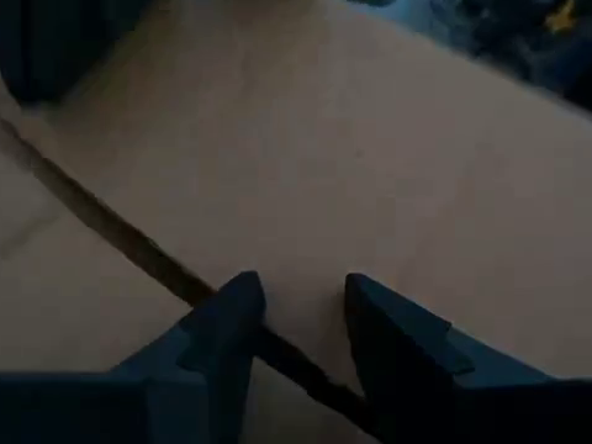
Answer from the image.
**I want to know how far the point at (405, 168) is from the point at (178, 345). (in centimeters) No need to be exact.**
It's about 9 cm.

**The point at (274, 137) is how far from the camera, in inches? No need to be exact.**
The camera is 5 in from the point at (274, 137).

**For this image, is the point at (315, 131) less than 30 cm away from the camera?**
Yes

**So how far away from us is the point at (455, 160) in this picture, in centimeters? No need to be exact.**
Roughly 12 cm from the viewpoint.

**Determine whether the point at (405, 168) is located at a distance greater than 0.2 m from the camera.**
No

